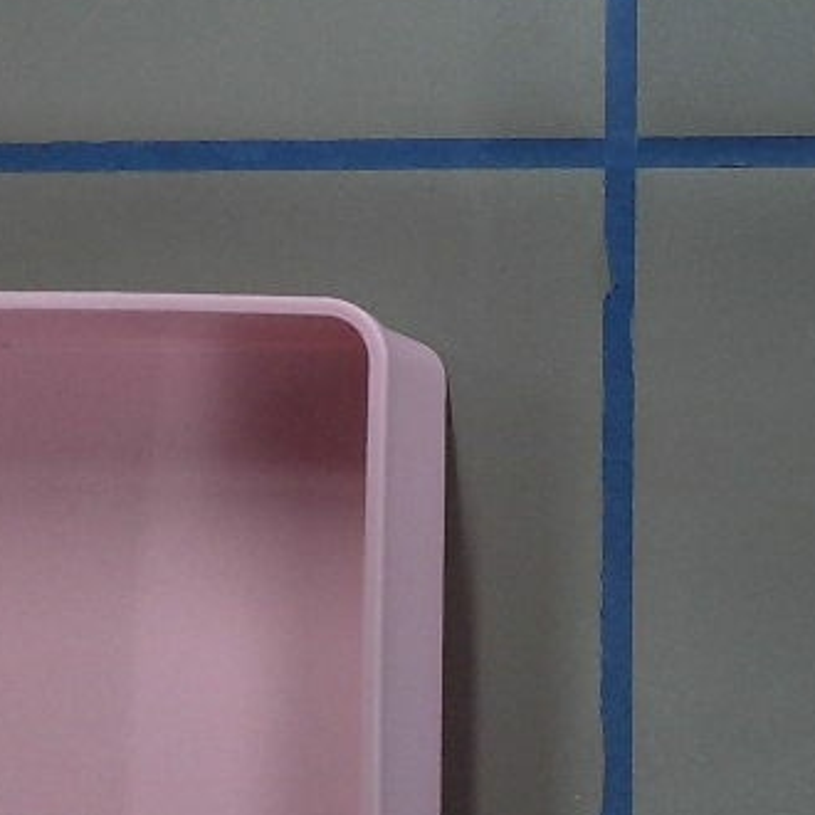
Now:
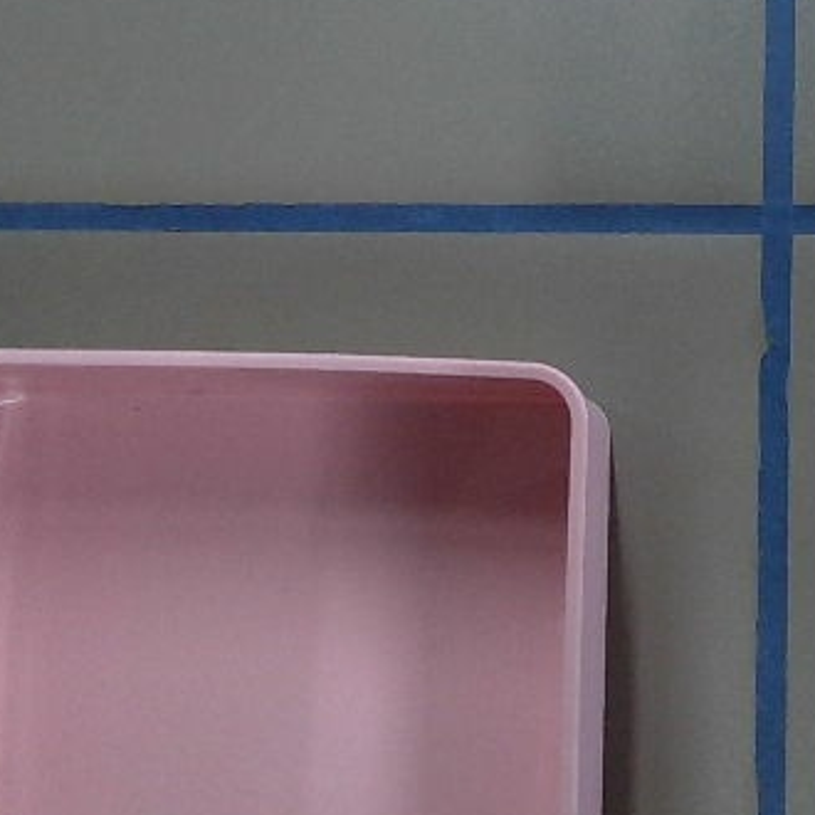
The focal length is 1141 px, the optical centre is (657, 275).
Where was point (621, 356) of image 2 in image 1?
[458, 299]
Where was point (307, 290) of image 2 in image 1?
[121, 233]
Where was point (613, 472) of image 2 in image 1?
[451, 420]
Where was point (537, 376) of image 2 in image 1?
[333, 312]
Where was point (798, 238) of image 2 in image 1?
[642, 172]
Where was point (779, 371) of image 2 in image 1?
[623, 311]
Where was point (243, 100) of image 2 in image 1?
[47, 29]
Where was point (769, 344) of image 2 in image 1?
[613, 283]
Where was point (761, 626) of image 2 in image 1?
[607, 575]
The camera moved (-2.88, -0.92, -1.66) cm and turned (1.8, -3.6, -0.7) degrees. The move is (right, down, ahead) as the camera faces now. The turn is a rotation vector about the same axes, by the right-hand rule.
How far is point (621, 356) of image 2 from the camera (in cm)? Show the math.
In image 1: (458, 299)
Lens distortion: small
Corrected for the turn = (458, 299) rotated by (-1.8, 3.6, 0.7) degrees = (530, 333)
Parallax in x = 530 − 621 = -91 px
Pixels from centre = 530 − 657 = -127 px
Depth = (focal length × move right − pixels from centre × move ahead) / parallax = (1141 × (-2.88) − (-127) × (-1.66)) / (-91) = (-3286.08 − 210.82) / (-91) = -3496.9 / (-91) = 38.4 cm
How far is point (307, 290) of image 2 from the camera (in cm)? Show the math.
In image 1: (121, 233)
Lens distortion: small
Corrected for the turn = (121, 233) rotated by (-1.8, 3.6, 0.7) degrees = (207, 264)
Parallax in x = 207 − 307 = -100 px
Pixels from centre = 207 − 657 = -450 px
Depth = (focal length × move right − pixels from centre × move ahead) / parallax = (1141 × (-2.88) − (-450) × (-1.66)) / (-100) = (-3286.08 − 747) / (-100) = -4033.08 / (-100) = 40.3 cm
